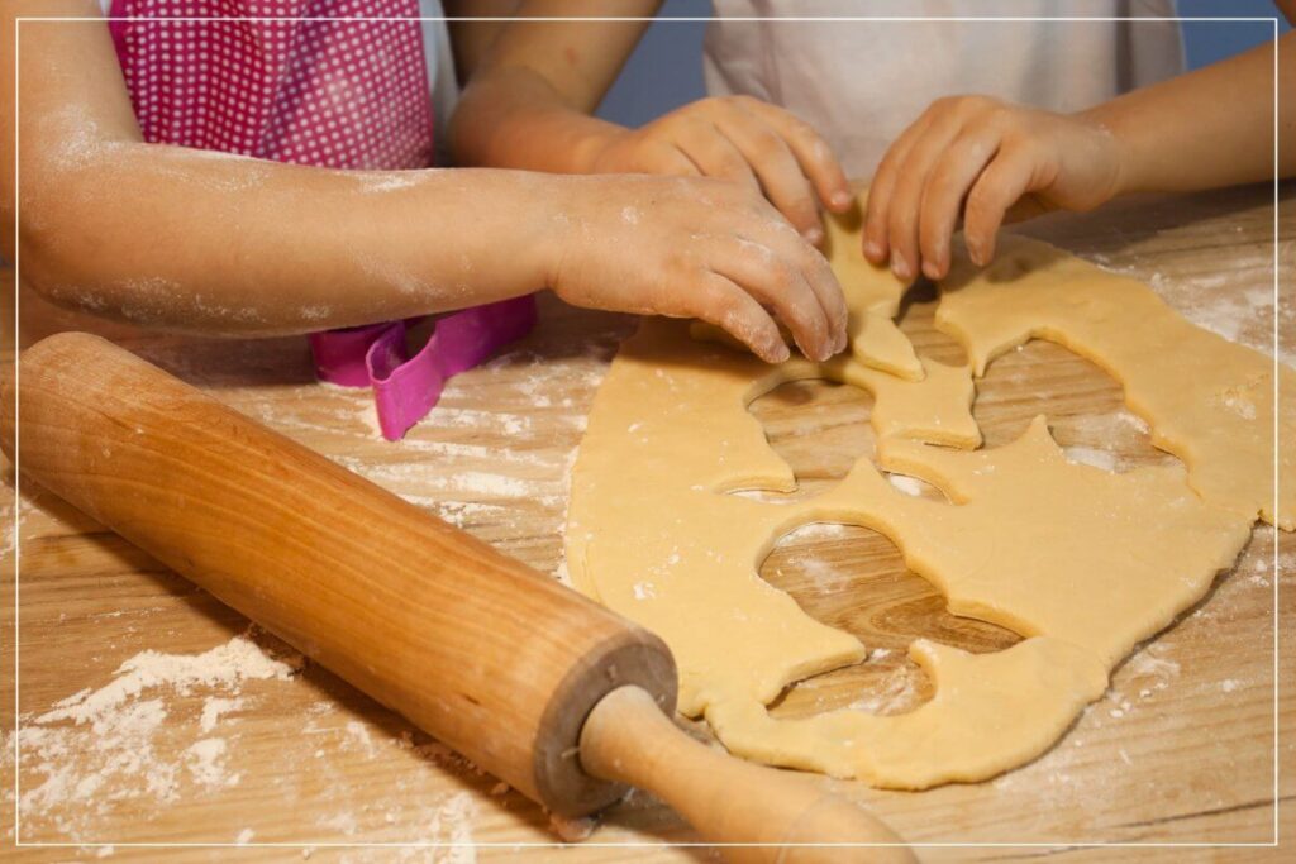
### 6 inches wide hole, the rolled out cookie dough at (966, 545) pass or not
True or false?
false

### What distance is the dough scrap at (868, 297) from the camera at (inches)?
30.1

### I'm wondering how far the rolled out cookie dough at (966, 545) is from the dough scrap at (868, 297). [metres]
0.155

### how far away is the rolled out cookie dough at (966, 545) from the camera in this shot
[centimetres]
63.8

